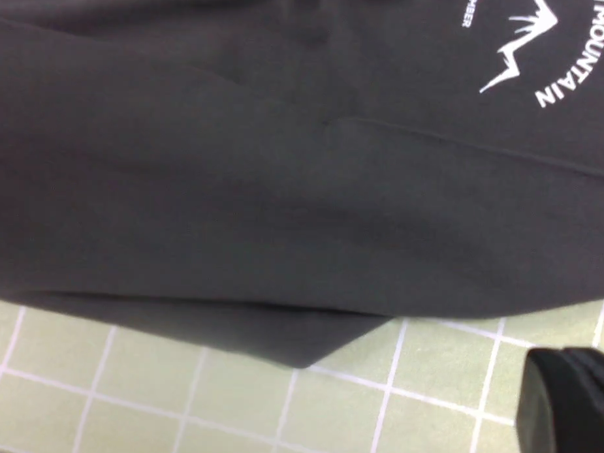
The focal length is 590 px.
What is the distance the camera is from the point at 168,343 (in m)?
0.312

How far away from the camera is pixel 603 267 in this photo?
291mm

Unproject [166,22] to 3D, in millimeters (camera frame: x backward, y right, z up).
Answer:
(-318, -70, 106)

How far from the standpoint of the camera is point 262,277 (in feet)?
1.010

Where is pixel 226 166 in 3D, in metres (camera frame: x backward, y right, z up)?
(-0.311, -0.039, 0.031)

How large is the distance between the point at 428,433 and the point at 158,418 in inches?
5.44

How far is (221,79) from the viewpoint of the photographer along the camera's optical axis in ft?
1.028

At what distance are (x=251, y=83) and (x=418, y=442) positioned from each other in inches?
8.01

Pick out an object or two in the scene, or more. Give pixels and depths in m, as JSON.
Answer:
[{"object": "charcoal long-sleeved shirt", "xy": [286, 213], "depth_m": 0.308}, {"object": "grid-lined pale green tablecloth", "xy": [338, 410], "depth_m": 0.301}]

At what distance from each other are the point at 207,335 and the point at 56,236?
3.70 inches

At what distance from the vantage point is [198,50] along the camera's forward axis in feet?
1.035

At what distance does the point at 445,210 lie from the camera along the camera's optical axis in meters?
0.300

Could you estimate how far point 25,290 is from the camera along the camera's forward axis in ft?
1.050

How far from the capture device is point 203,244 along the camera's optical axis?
0.312 metres

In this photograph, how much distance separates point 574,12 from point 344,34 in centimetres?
12.1
